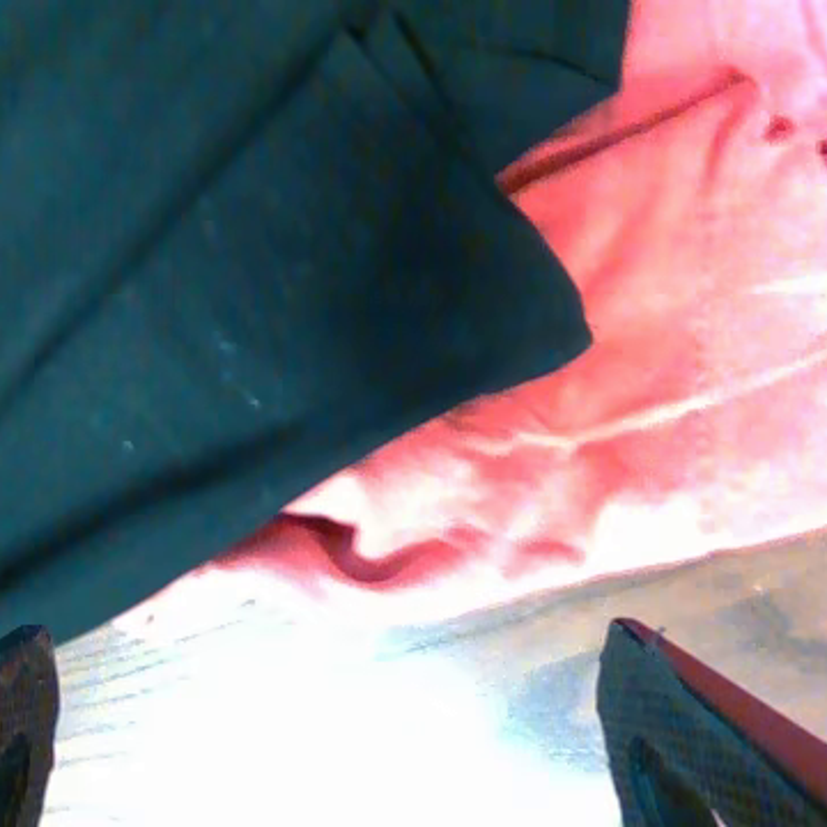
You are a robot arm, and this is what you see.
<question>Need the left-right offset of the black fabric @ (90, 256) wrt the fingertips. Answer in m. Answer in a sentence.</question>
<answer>The left/right gap between the gripper fingers and the black fabric @ (90, 256) measures 0.075 m left.</answer>
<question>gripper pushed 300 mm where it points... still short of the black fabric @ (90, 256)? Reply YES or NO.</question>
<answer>NO</answer>
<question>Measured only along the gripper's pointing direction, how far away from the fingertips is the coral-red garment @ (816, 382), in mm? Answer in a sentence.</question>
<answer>The approach depth from the fingertips to the coral-red garment @ (816, 382) is about 140 mm.</answer>
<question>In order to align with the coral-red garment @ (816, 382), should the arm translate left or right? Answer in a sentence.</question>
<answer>The side of the gripper that the coral-red garment @ (816, 382) is on is the right.</answer>
